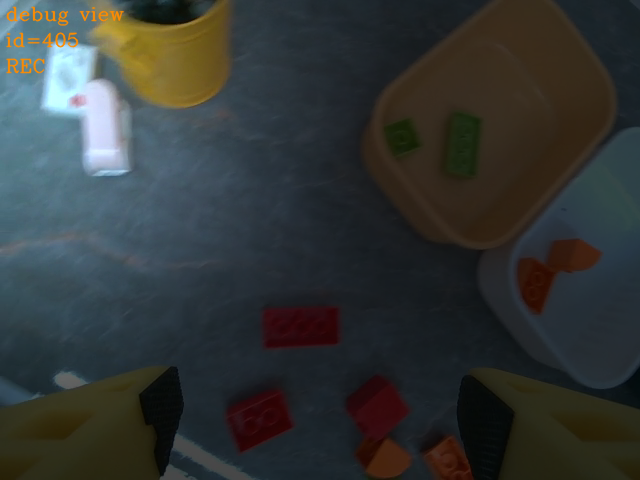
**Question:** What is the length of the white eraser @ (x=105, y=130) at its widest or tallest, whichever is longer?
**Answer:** Around 7.1 cm, longest side.

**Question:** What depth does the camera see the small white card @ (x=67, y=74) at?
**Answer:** I'd estimate 30.7 cm.

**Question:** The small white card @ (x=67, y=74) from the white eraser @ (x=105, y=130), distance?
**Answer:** About 6.5 cm.

